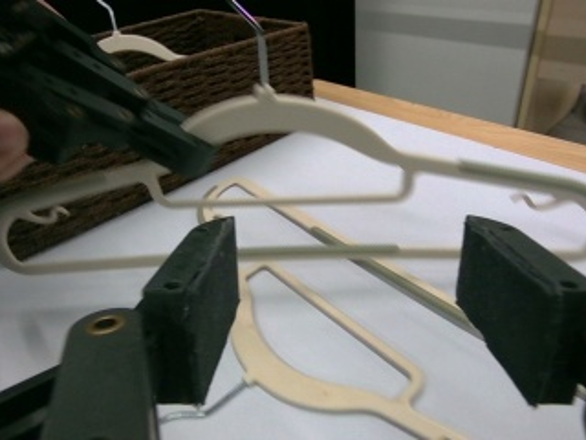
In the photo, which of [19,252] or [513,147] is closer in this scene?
[19,252]

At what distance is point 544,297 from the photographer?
0.067m

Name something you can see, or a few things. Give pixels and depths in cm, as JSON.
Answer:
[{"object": "brown wicker basket", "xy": [202, 37], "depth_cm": 63.7}]

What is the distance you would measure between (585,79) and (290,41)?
3.946ft

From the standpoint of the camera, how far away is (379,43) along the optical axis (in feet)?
5.013

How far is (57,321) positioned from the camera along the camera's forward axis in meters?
0.305

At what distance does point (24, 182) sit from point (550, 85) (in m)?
1.625

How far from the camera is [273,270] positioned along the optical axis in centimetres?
31.4

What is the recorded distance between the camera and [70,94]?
0.585 feet

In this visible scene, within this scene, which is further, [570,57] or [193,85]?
[570,57]

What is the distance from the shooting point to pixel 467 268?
3.80 inches

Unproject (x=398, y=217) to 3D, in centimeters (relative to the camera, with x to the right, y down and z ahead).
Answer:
(9.2, -0.2, 34.3)

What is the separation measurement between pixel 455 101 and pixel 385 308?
4.659 ft

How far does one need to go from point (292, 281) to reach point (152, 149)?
144 mm

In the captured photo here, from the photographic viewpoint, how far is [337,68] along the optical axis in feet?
4.798

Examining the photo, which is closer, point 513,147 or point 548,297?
point 548,297

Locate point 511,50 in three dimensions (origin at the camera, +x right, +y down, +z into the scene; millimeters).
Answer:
(724, -561, 1269)

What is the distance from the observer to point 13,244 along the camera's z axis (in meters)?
0.360
